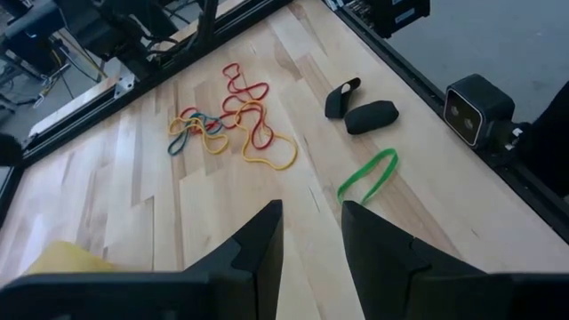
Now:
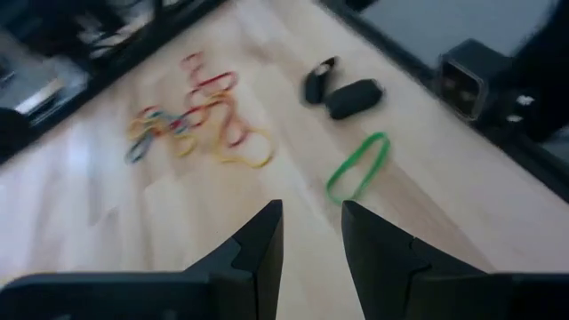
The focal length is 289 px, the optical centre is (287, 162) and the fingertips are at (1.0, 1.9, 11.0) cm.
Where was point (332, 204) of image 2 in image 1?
[340, 207]
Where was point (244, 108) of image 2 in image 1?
[272, 116]
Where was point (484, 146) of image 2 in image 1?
[482, 169]
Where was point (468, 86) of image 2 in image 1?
[472, 115]
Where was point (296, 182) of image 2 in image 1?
[312, 186]
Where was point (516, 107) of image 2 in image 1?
[511, 137]
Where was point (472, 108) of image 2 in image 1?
[475, 135]
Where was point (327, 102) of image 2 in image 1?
[345, 118]
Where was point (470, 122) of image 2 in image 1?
[470, 147]
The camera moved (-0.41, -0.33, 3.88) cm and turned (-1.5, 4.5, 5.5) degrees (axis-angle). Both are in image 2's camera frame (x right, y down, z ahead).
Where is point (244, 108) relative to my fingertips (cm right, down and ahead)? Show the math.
In image 1: (272, 116)
Lens distortion: small
Corrected for the turn = (272, 116) rotated by (1.5, -4.5, -5.5) degrees = (244, 111)
Parallax in y = 111 - 108 = 3 px, too small to triangulate
Depth ~ 35.0 cm
Right of the camera = (x - centre x) * depth / focal length = (244 - 287) * 35.0 / 289 = -5.2 cm
Down from the camera = (y - centre y) * depth / focal length = (108 - 162) * 35.0 / 289 = -6.5 cm
Offset = (right, down, depth) - fingertips = (-5.2, -6.5, 35.0) - (1.0, 1.9, 11.0) = (-6.2, -8.4, 24.0) cm
Between the fingers? no
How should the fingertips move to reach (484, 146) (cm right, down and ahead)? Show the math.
In image 1: (482, 169)
Lens distortion: small
Corrected for the turn = (482, 169) rotated by (1.5, -4.5, -5.5) degrees = (450, 145)
Parallax in x = 450 - 484 = -34 px
Pixels from centre = 450 - 287 = 163 px
Depth = (focal length * move right - pixels from centre * move ahead) / parallax = (289 * (-0.41) - 163 * 3.88) / (-34) = (-118.49 - 632.44) / (-34) = -750.93 / (-34) = 22.1 cm
Right of the camera ~ 15.3 cm
Down from the camera ~ -1.3 cm
Offset = (right, down, depth) - fingertips = (15.3, -1.3, 22.1) - (1.0, 1.9, 11.0) = (14.3, -3.2, 11.1) cm
Between the fingers? no
